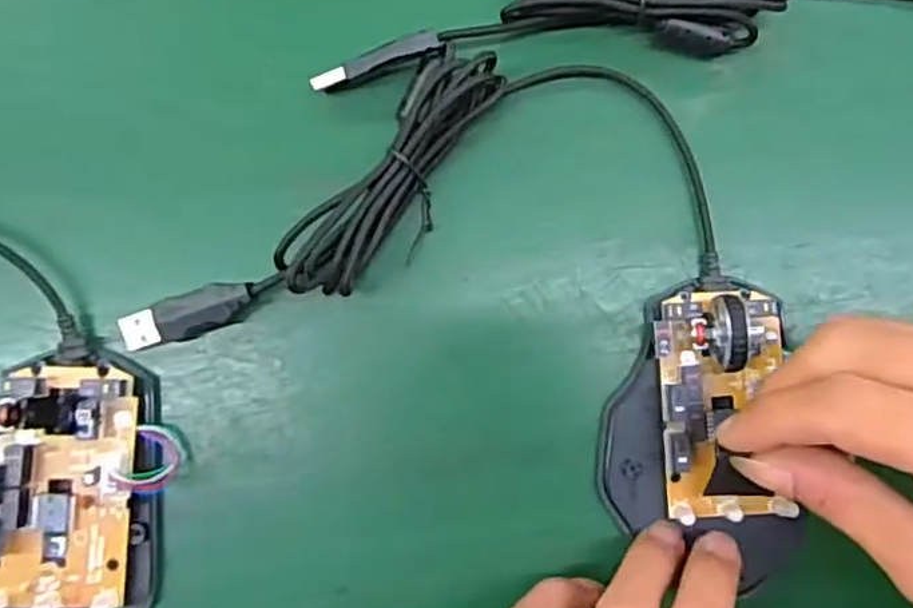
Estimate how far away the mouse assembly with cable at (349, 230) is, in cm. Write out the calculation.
Endpoints: (124, 319), (771, 574)
True span: about 24.2 cm
Apparent span = sqrt((771 - 124)^2 + (574 - 319)^2) = 695 px
Focal length: about 790 px
Distance from the camera = focal length * true span / apparent span = 790 * 24.2 / 695 = 27.5 cm
